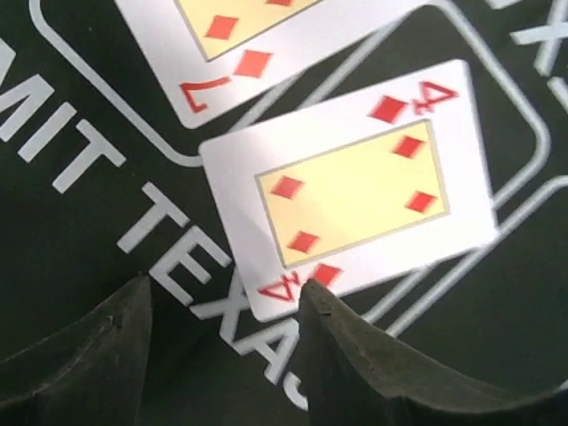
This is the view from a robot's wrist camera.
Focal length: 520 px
Question: Which one is farther, camera-wise: pixel (x=300, y=262) or pixel (x=23, y=33)?
Answer: pixel (x=300, y=262)

Question: camera to pixel (x=5, y=299) distance pls
Round it.
Answer: 16 cm

Question: How far is pixel (x=353, y=155) from me, looking through this camera? Round it.
Answer: 17 cm

Question: distance from camera to pixel (x=274, y=218)? Round it.
Answer: 17 cm

Question: What is the distance between the camera and pixel (x=494, y=3)? Round it.
Answer: 17 cm

Question: Find the distance between pixel (x=494, y=3) and pixel (x=348, y=347). Round it.
Answer: 13 cm

